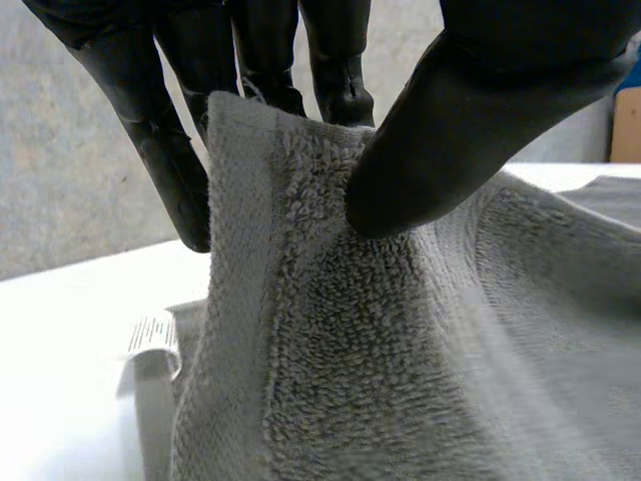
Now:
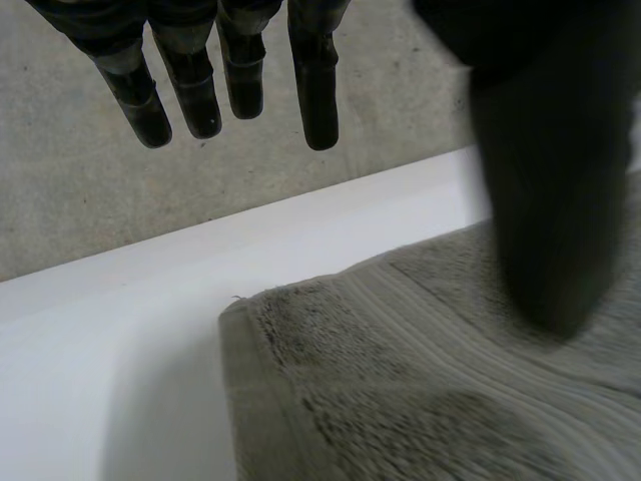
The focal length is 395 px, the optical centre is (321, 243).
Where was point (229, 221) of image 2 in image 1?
[147, 252]
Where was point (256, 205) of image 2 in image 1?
[175, 238]
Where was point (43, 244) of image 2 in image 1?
out of view
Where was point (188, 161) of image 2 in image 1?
[109, 194]
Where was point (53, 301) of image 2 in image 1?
out of view
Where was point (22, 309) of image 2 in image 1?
out of view
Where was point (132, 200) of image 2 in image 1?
[47, 229]
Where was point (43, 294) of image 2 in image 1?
out of view
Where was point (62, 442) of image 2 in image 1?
out of view
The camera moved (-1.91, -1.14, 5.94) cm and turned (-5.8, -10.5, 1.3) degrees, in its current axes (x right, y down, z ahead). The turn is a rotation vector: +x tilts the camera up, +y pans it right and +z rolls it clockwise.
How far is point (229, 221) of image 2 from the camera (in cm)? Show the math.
Same point in image 1: (147, 252)
Lens distortion: small
Corrected for the turn = (147, 252) rotated by (5.8, 10.5, -1.3) degrees = (227, 215)
Disparity in y = 215 - 221 = -6 px, too small to triangulate
Estimated depth ~ 51.6 cm
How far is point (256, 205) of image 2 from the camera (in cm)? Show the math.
Same point in image 1: (175, 238)
Lens distortion: small
Corrected for the turn = (175, 238) rotated by (5.8, 10.5, -1.3) degrees = (252, 201)
Disparity in x = 252 - 256 = -4 px, too small to triangulate
Estimated depth ~ 56.0 cm
